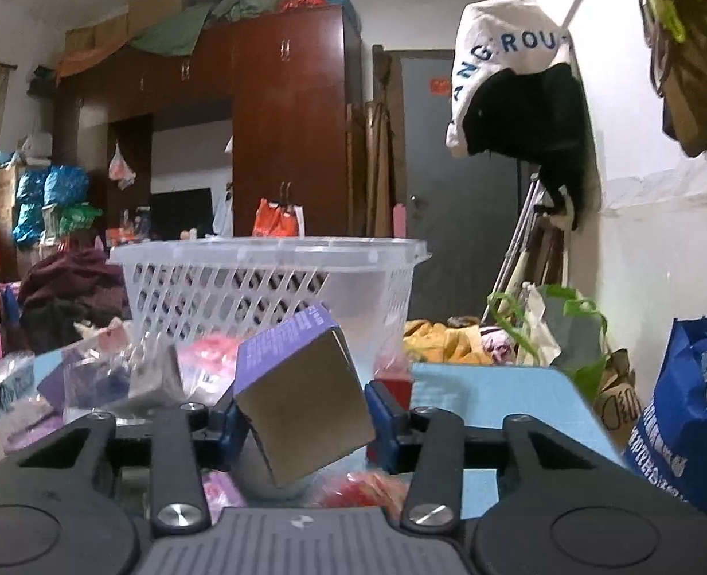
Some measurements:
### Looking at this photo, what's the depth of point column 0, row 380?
That's 24.4 centimeters.

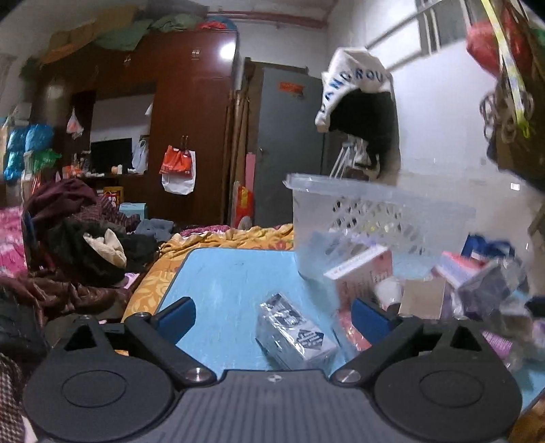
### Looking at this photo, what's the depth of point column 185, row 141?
That's 222.2 centimeters.

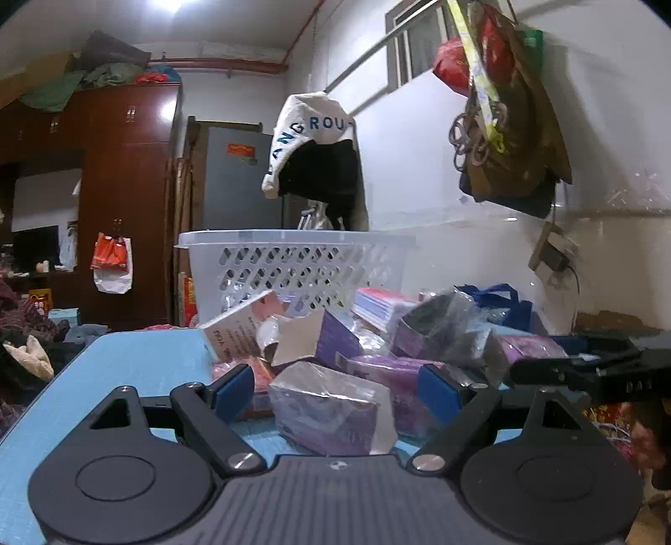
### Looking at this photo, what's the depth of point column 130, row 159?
That's 190.3 centimeters.

